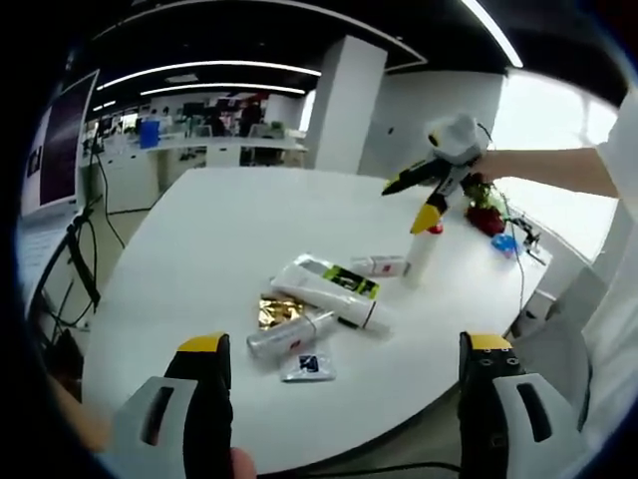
Compute the depth difference, the red-capped bottle located at (422, 249) minus the white tube located at (324, 297). -> by 7.0 centimeters
How far from the camera would you say point (480, 135) is? -> Looks like 23.6 centimeters.
Looking at this photo, is point (316, 328) or point (257, 266) farther from where the picture was taken? -> Point (257, 266) is the farther one.
